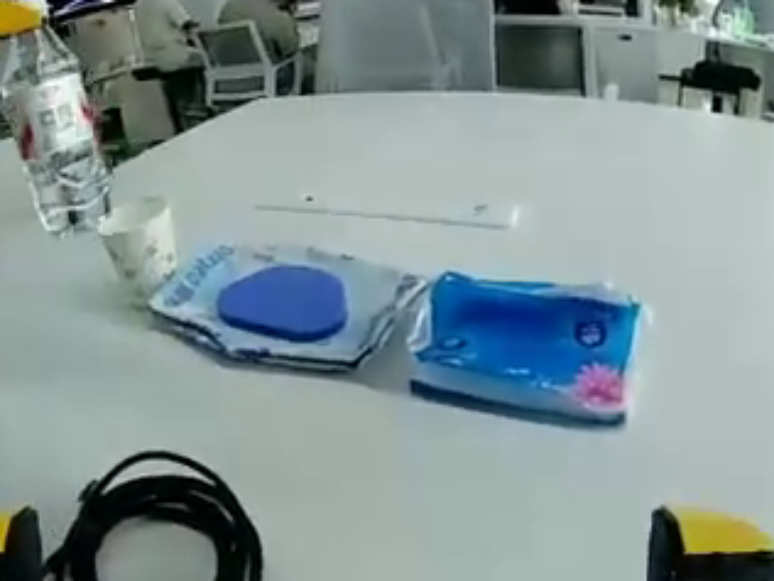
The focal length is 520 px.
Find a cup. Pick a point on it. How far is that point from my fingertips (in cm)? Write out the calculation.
Where the fingertips would meet: at (373, 499), depth ≈ 12.8 cm
Cup: at (143, 243), depth ≈ 42.3 cm
Forward = object depth - fingertip depth = 42.3 - 12.8 = 29.5 cm
Right of the fingertips ≈ -17.1 cm
Down from the fingertips ≈ -9.3 cm
Total distance = √(forward² + right² + down²) = √(29.5² + (-17.1)² + (-9.3)²) = 35.3 cm
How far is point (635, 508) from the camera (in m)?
0.219
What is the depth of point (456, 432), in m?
0.291
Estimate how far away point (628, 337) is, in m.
0.280
